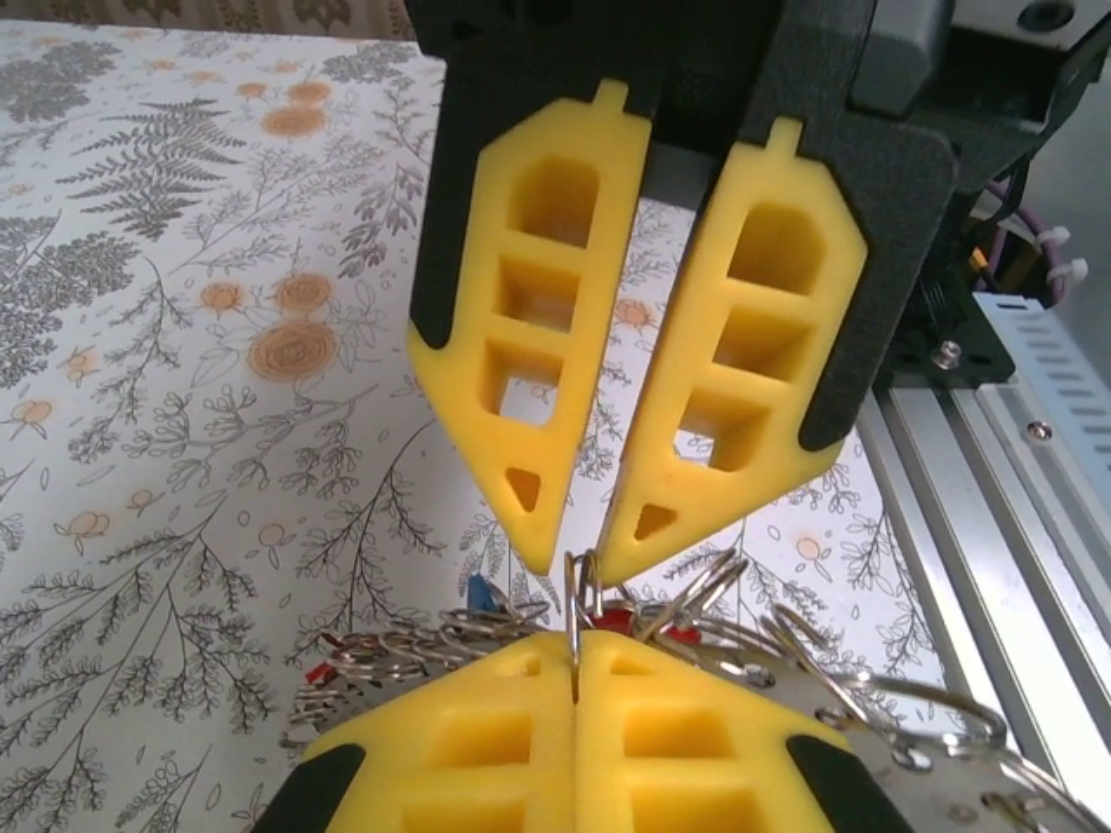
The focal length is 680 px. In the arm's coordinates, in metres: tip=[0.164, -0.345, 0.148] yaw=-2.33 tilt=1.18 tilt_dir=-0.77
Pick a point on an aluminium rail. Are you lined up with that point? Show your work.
Aluminium rail: pixel (1014, 459)
Where the gripper would land if lowered straight down: below the image
Error right in the image ≈ 0.200 m
Error up in the image ≈ 0.145 m
Image right, in the arm's axes = (cos(yaw), sin(yaw)) = (cos(-2.33), sin(-2.33)) = (-0.688, -0.725)
Image up, in the arm's axes = (-sin(yaw), cos(yaw)) = (0.725, -0.688)
Move = error right × image right + error up × image up = 0.200 × (-0.688, -0.725) + 0.145 × (0.725, -0.688) = (-0.032, -0.245) m
Target = tip + move = (0.164, -0.345) + (-0.032, -0.245) = (0.132, -0.590) m
Distance to move = √((-0.032)² + (-0.245)²) = 0.247 m
Lined up (within 0.02 m)? 0.247 ≥ 0.02, so no
